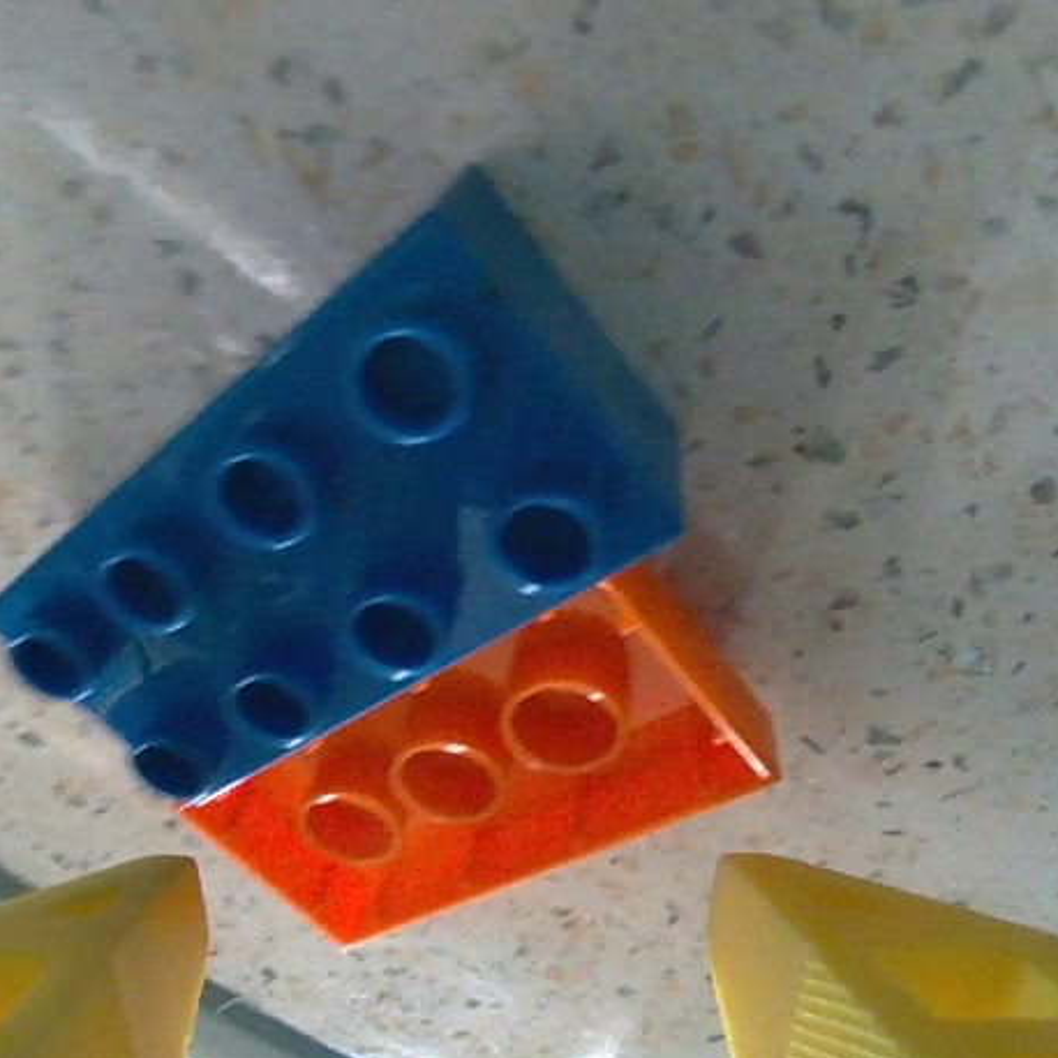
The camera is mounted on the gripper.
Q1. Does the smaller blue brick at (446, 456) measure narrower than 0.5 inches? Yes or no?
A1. no

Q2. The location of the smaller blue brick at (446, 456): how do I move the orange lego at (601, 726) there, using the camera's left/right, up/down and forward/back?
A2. left 0.6 inches, then up 1.0 inches, then back 0.9 inches

